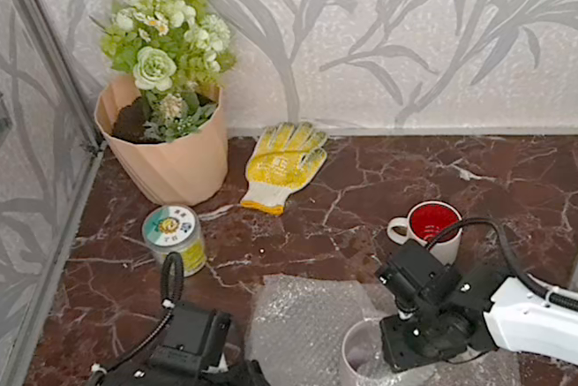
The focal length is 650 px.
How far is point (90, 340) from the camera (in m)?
0.96
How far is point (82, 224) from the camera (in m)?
1.11
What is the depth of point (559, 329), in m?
0.57
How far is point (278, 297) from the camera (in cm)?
97.8
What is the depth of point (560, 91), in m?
1.21
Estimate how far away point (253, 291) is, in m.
1.01
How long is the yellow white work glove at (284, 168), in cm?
20.9
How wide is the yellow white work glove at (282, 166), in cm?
12.6
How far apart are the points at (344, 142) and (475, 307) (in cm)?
64.7
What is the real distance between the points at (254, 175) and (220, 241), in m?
0.14
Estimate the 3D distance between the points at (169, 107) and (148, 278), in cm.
27.4
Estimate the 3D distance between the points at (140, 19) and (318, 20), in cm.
29.5
